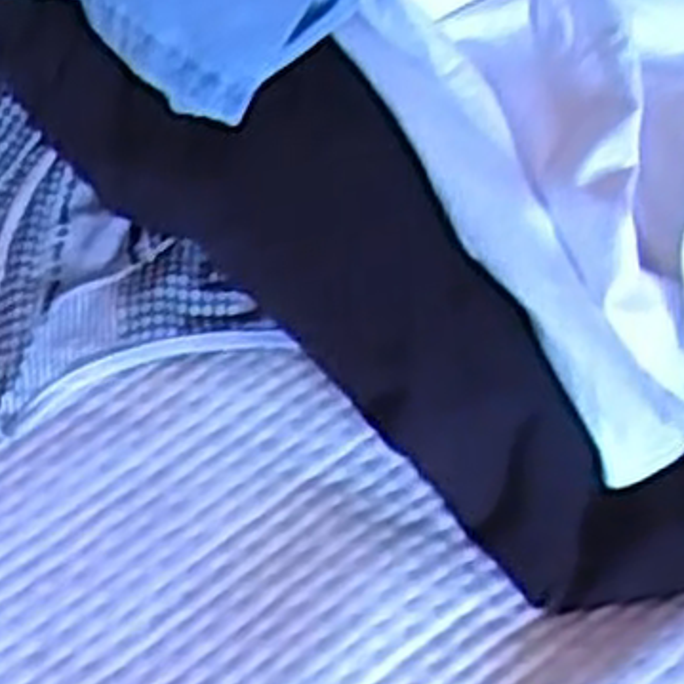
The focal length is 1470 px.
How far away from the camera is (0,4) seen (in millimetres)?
590

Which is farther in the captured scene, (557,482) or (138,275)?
(138,275)

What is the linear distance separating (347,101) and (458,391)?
113mm

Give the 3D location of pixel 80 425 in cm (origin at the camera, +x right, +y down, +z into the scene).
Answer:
(-10.0, 3.2, 56.5)

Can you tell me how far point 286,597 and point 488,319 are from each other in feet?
0.403

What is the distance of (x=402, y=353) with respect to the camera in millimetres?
517

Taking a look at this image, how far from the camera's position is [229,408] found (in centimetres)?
57.0

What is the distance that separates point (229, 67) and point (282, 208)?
57mm

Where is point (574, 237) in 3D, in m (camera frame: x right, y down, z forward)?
(0.081, -0.037, 0.524)

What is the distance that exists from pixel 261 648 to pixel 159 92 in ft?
0.665

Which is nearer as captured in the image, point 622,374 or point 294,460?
point 622,374

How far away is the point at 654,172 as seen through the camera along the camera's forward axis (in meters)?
0.536

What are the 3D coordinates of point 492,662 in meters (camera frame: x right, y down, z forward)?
(0.051, 0.110, 0.531)

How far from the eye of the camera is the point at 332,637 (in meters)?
0.527

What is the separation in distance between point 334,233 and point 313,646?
14.4cm

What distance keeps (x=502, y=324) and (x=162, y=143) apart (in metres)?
0.148

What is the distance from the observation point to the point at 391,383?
516 millimetres

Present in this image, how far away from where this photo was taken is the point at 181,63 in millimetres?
518

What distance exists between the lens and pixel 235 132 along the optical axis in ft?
1.780

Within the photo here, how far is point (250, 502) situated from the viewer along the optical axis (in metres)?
0.555
